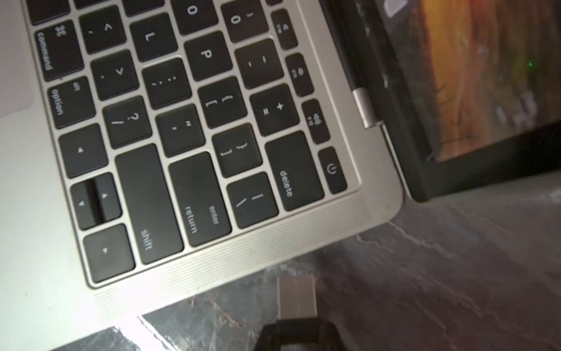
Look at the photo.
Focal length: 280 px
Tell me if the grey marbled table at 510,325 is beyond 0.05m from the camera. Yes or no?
yes
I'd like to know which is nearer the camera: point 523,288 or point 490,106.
It's point 490,106.
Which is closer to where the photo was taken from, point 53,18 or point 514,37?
Point 514,37 is closer.
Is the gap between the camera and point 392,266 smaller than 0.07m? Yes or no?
no
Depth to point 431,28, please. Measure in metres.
About 0.084m.
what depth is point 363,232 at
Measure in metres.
Estimated at 0.119m.
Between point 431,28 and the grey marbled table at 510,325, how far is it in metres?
About 0.114m.
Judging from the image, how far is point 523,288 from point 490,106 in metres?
About 0.085m.
